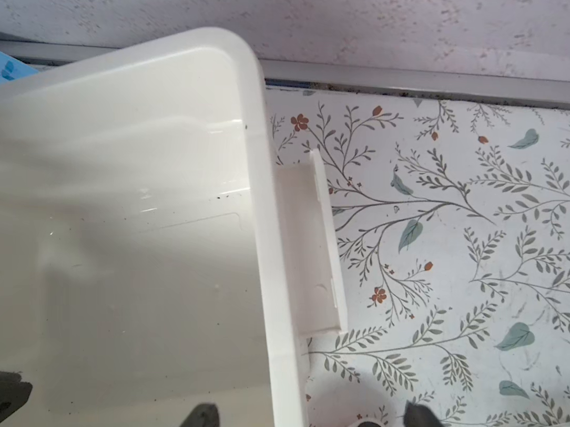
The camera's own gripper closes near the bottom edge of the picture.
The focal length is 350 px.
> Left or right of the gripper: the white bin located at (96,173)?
Left
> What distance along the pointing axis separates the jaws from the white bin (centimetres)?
About 22.8 centimeters
